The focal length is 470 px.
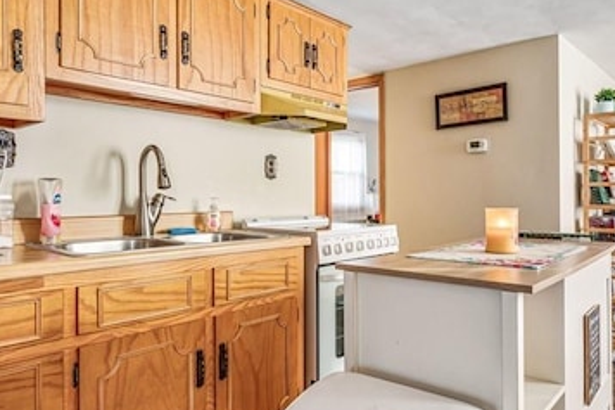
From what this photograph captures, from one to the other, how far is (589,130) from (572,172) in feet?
1.53

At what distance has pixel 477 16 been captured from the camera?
9.33 feet

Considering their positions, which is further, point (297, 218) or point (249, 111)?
point (297, 218)

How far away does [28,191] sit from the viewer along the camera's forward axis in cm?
222

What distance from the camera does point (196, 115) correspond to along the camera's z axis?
276cm

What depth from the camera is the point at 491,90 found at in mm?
3437

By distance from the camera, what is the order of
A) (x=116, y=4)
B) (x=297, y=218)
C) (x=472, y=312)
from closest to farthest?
(x=472, y=312), (x=116, y=4), (x=297, y=218)

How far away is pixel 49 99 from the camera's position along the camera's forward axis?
229 cm

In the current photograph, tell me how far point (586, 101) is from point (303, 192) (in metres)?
2.43

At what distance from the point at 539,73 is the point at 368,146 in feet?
13.6

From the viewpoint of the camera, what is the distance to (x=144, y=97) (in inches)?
90.5

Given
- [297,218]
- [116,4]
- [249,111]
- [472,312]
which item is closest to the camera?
[472,312]

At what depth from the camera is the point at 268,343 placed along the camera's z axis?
2.20 meters

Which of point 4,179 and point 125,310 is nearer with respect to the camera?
point 125,310

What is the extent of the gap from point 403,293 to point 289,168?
2162mm

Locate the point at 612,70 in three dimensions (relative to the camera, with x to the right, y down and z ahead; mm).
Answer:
(2805, -1243, 3951)

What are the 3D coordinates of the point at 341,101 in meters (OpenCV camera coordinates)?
(0.24, -0.66, 3.06)

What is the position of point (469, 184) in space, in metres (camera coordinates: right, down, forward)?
(1.32, -0.17, 3.63)

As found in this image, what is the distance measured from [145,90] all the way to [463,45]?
7.64 feet

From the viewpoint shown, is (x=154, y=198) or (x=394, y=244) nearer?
(x=154, y=198)

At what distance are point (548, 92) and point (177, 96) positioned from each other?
245 centimetres

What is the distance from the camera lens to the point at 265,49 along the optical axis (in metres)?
2.65

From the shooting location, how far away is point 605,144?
3.56m
